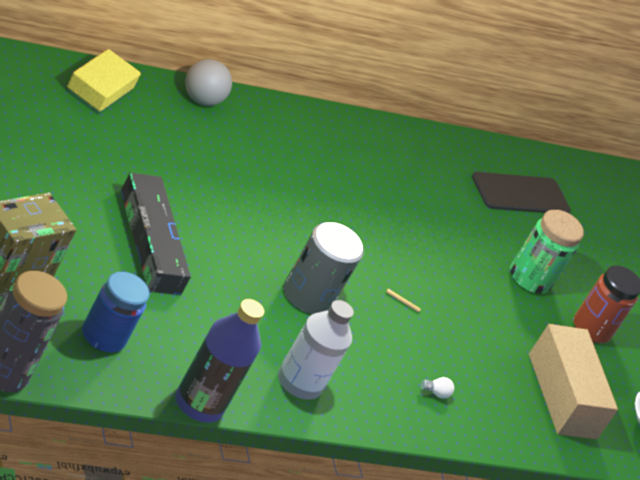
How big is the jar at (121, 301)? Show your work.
Actual span ≈ 10.4 cm
Edges: (98, 348), (134, 275)
Span in the image = √((134 − 98)² + (348 − 275)²) = 81 px
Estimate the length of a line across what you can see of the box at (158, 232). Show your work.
Actual span ≈ 5.9 cm
Edges: (134, 239), (176, 227)
Span in the image = √((176 − 134)² + (239 − 227)²) = 44 px
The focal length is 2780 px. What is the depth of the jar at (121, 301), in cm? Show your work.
Depth = focal length × actual span / span in the image = 2780 × 10.4 / 81 = 356.9 cm
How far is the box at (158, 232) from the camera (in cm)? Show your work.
Depth = focal length × actual span / span in the image = 2780 × 5.9 / 44 = 372.8 cm
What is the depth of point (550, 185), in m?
4.183
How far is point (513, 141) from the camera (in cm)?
424.1
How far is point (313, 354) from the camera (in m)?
3.572
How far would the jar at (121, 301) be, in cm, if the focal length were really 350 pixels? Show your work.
Depth = focal length × actual span / span in the image = 350 × 10.4 / 81 = 44.9 cm
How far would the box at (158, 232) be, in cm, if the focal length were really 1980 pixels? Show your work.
Depth = focal length × actual span / span in the image = 1980 × 5.9 / 44 = 265.5 cm
